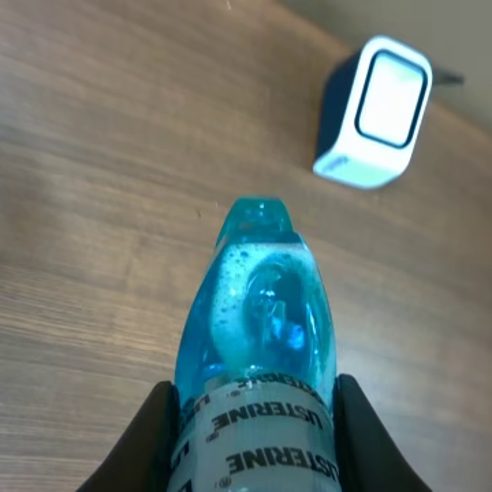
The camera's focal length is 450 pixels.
Please estimate the real-world length of the rounded white scanner, taking its longest visible dimension. No need to be exact. -> 0.14m
To grasp the rounded white scanner, what opening width is needed? No need to be exact. -> 0.10m
How far away from the viewer does the rounded white scanner sit? No need to be exact. -> 0.42m
